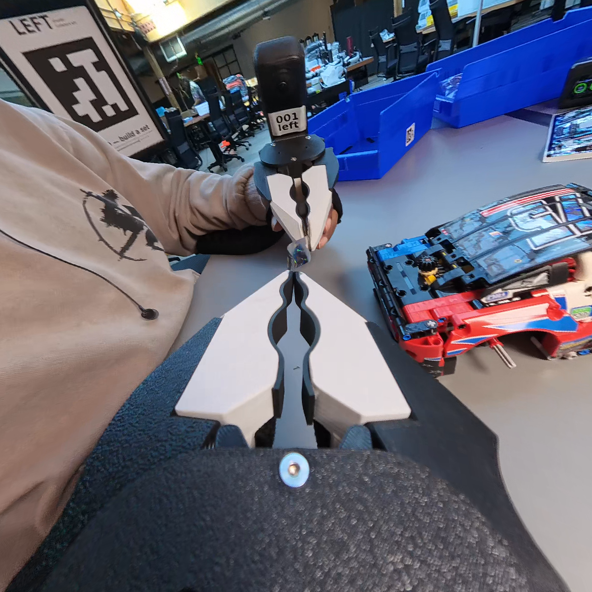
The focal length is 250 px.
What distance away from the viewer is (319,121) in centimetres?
56.9

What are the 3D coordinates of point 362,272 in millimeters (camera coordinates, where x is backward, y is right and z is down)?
(-284, 76, -27)

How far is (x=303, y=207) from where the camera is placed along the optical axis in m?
0.259

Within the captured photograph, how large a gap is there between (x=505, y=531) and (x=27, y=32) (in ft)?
2.987

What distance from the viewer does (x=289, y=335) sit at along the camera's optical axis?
0.250 m

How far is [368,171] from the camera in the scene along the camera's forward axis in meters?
0.447

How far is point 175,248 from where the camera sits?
18.00 inches

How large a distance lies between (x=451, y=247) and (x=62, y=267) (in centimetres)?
34.5

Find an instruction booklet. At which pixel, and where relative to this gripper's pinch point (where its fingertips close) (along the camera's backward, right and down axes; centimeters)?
(570, 134), offset (-19.8, 38.7, -21.3)

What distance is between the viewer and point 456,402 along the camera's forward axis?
0.066 meters

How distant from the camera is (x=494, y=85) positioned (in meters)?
0.459

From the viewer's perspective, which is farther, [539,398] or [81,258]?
[81,258]

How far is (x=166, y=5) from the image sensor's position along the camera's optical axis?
196.54 inches

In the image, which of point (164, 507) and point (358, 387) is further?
point (358, 387)

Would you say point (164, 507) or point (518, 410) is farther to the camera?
point (518, 410)

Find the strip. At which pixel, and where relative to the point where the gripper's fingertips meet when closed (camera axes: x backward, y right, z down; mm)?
[298,256], offset (-28, 2, -14)

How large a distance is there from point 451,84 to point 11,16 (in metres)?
0.902

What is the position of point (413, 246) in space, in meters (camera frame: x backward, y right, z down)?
(-0.217, 0.102, -0.043)

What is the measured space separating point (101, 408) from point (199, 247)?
29.6cm
